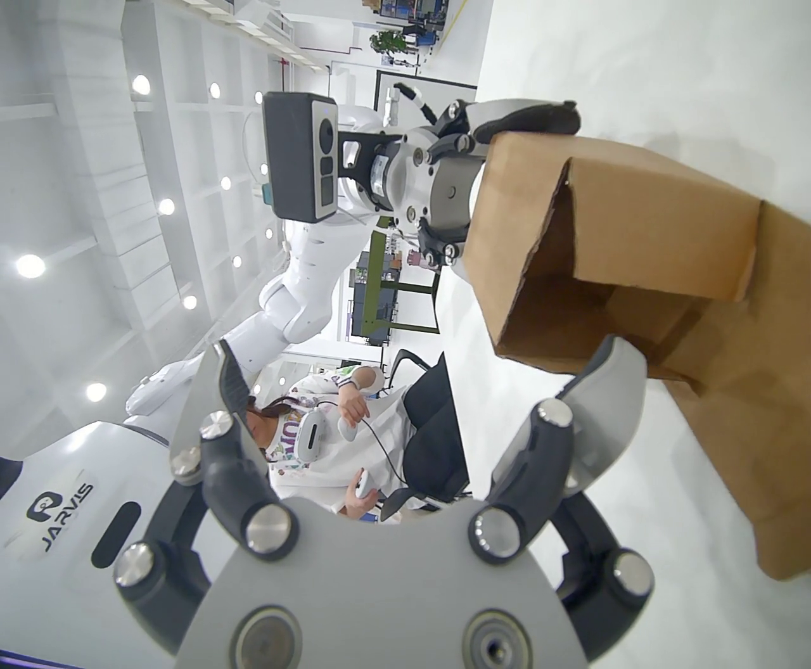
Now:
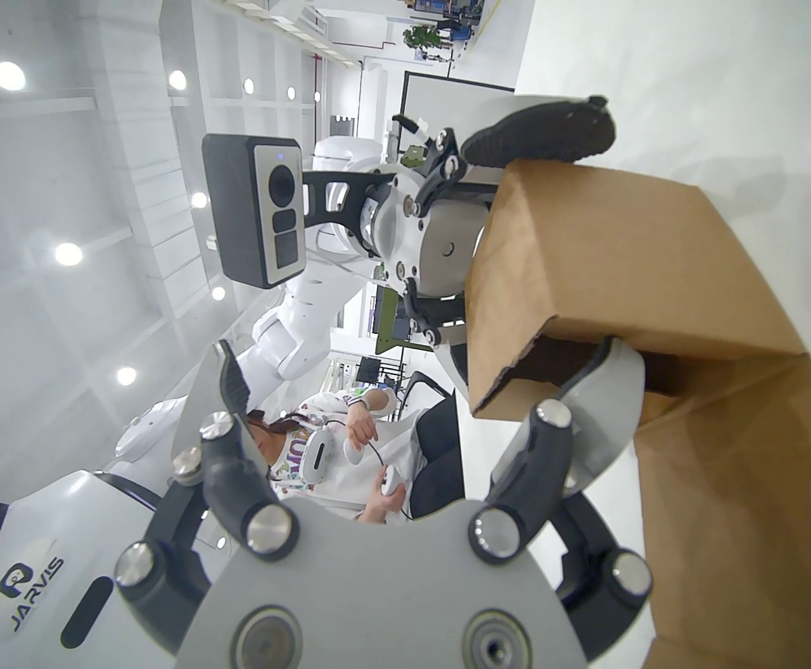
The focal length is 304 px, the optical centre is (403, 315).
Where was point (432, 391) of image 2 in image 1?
[416, 367]
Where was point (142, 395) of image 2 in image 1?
[113, 411]
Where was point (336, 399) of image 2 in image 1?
[325, 380]
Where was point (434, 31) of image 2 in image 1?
[400, 36]
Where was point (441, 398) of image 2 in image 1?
[425, 371]
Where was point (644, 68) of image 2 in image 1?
[568, 35]
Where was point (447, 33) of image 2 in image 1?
[413, 38]
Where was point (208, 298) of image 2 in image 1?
[179, 307]
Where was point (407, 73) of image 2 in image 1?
[378, 72]
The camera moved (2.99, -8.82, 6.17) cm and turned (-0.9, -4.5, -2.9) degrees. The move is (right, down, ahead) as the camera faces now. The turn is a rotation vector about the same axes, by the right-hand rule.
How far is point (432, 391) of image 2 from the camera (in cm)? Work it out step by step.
In image 1: (416, 367)
Lens distortion: small
Without the rotation = (416, 367) rotated by (0.9, 4.5, 2.9) degrees = (437, 364)
Shift in y = 364 - 391 = -27 px
Pixels from centre = 364 - 315 = 49 px
Depth = (focal length * move down - pixels from centre * move ahead) / shift = (304 * (-8.82) - 49 * 6.17) / (-27) = (-2681.28 - 302.33) / (-27) = -2983.61 / (-27) = 110.5 cm
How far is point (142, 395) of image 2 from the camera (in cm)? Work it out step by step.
In image 1: (113, 411)
Lens distortion: too large to triangulate
Estimated depth: about 400.3 cm
